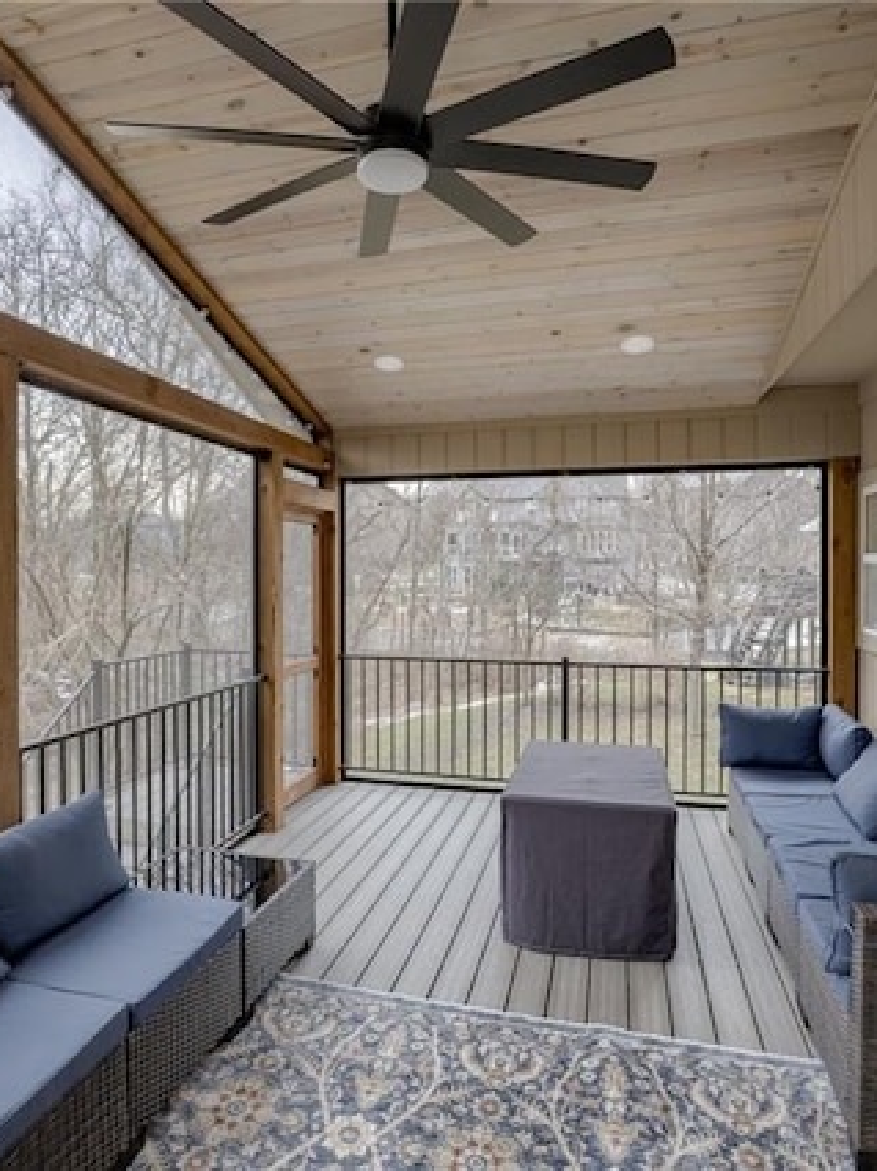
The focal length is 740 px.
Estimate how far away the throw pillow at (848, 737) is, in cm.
382.2
